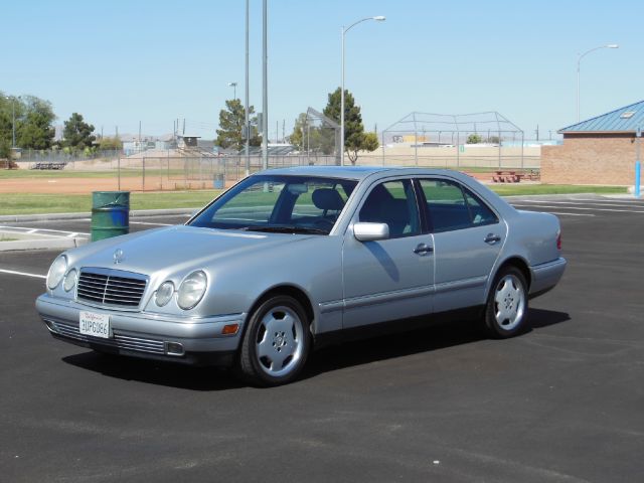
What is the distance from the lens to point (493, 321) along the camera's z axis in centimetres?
916

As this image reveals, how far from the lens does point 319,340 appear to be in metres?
7.71

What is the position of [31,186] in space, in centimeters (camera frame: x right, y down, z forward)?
(-1355, -256, 4997)

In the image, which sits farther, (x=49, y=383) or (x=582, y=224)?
(x=582, y=224)

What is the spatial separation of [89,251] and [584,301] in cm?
609

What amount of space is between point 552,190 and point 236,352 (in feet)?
126

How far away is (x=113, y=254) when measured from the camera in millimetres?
7523

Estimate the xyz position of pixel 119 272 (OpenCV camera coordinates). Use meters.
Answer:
(-1.38, 0.21, 7.28)

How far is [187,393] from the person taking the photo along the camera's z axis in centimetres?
716

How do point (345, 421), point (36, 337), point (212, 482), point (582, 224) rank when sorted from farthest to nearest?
point (582, 224)
point (36, 337)
point (345, 421)
point (212, 482)

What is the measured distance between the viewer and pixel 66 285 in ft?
25.0

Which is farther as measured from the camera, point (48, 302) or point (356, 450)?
point (48, 302)

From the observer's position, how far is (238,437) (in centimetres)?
608

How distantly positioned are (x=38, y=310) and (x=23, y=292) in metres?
4.39

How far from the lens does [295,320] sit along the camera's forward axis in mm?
7496

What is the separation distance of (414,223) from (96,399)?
295 cm

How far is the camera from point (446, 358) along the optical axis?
27.9 feet

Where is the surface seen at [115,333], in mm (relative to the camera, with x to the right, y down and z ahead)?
(-1384, 616, 7164)

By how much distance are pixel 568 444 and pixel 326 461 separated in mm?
1402

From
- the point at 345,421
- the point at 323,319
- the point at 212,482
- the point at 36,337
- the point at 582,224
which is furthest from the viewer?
the point at 582,224

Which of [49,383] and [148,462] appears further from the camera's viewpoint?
[49,383]

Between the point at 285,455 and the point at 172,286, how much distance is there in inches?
68.9

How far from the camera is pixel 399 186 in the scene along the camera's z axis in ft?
28.4
